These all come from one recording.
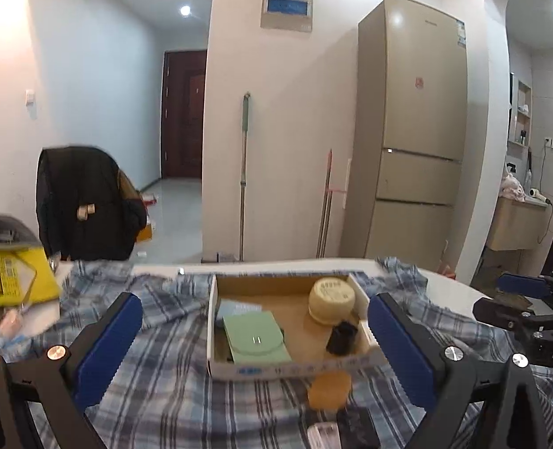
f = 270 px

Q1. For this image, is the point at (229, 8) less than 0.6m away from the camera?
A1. no

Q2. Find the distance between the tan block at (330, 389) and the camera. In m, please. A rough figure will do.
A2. 0.26m

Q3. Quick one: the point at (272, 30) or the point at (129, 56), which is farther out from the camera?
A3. the point at (129, 56)

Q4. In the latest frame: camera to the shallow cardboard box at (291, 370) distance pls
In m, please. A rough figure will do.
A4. 0.29m

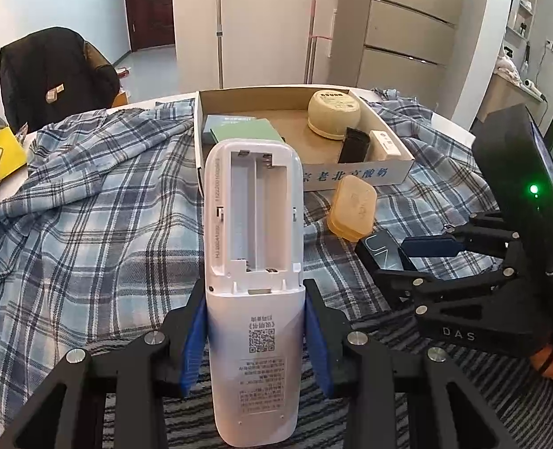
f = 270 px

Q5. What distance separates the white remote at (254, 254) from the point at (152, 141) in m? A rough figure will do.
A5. 0.28m

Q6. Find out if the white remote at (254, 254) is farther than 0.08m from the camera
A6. yes

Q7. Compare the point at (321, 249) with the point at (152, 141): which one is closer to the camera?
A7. the point at (321, 249)

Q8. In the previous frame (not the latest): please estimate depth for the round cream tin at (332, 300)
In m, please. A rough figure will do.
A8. 0.39m

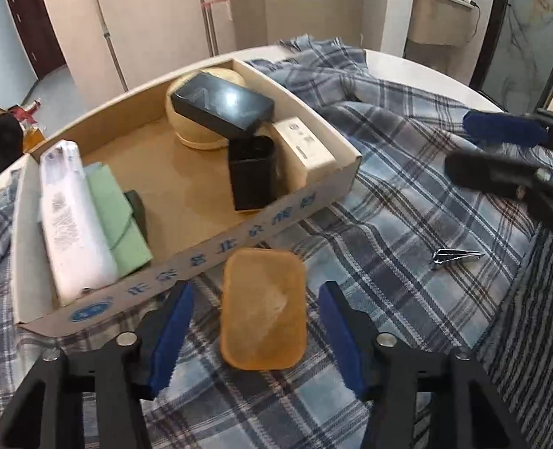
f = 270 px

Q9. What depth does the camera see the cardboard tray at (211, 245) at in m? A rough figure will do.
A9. 0.14m

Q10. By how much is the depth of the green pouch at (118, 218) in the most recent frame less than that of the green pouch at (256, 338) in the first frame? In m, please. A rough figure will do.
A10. 0.18m

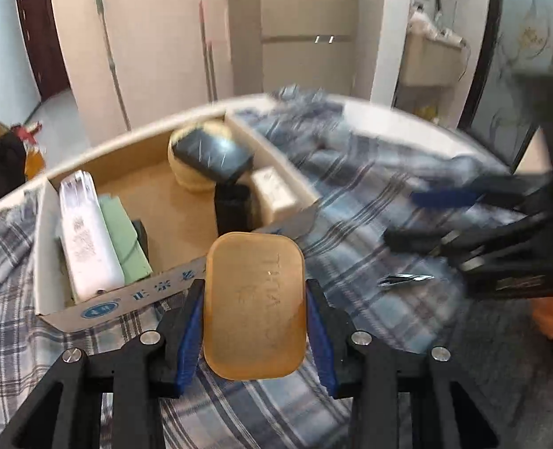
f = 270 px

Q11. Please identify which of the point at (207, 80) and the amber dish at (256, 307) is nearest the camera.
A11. the amber dish at (256, 307)

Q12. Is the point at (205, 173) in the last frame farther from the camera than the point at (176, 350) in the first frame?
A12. no

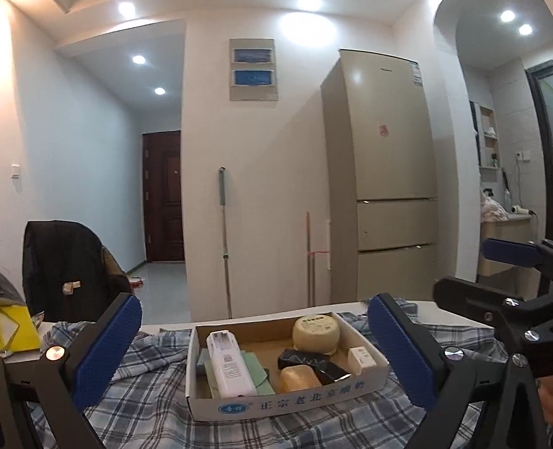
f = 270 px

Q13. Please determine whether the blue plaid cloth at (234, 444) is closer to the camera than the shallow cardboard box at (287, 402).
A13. yes

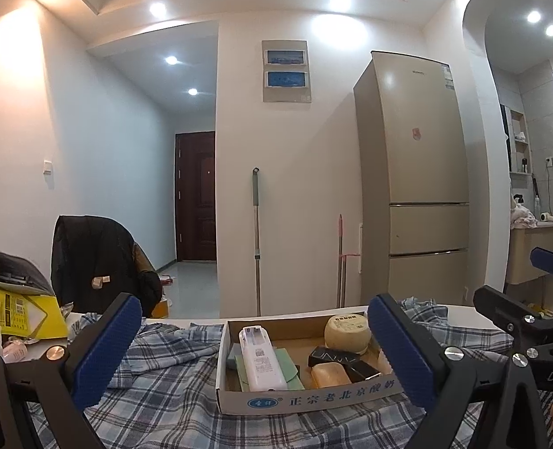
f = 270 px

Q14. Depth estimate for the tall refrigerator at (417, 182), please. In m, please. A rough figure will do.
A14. 1.23m

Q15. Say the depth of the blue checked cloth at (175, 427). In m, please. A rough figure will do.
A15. 0.21m

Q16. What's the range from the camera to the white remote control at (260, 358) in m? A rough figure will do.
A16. 0.30m

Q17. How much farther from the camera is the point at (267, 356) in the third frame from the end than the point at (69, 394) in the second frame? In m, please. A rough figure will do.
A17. 0.05m

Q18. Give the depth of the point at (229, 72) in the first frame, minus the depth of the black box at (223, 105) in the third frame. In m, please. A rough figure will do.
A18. 1.30m

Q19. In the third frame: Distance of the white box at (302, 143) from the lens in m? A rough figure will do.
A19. 0.16m

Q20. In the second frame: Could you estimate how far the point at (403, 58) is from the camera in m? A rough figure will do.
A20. 1.05m

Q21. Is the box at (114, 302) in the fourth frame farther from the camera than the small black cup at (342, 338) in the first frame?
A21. no

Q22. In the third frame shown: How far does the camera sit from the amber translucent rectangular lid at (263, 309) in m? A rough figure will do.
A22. 0.13m

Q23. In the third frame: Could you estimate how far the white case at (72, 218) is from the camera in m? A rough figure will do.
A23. 0.13m

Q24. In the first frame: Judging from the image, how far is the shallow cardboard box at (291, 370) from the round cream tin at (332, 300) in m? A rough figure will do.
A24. 0.13m

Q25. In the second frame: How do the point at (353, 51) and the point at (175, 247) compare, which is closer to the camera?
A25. the point at (175, 247)

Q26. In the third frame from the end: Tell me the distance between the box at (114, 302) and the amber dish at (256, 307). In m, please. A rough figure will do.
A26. 0.13m

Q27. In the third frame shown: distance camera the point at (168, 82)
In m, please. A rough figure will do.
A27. 0.23m

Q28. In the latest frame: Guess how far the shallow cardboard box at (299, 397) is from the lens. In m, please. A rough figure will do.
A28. 0.25m

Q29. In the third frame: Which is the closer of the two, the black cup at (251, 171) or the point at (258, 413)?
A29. the point at (258, 413)

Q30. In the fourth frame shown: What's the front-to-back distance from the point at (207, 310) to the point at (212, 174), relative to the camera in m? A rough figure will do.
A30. 0.12m

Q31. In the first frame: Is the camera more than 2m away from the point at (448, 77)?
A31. no

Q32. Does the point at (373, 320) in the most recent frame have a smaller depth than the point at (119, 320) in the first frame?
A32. no

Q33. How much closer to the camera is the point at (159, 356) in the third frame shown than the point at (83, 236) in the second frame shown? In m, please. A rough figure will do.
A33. 0.15m

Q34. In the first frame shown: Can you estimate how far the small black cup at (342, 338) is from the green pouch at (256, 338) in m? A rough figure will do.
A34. 0.11m

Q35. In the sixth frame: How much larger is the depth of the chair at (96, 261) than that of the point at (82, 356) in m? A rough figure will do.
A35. 1.15m

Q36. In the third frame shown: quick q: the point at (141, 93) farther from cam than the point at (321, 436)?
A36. yes

